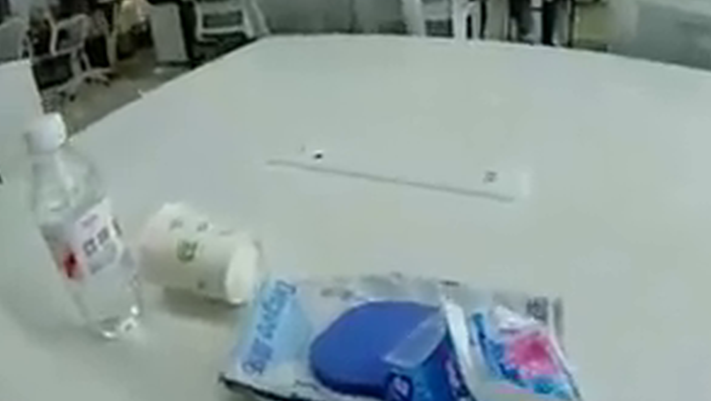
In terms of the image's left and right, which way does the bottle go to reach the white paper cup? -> right
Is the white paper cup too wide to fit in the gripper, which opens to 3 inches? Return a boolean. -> false
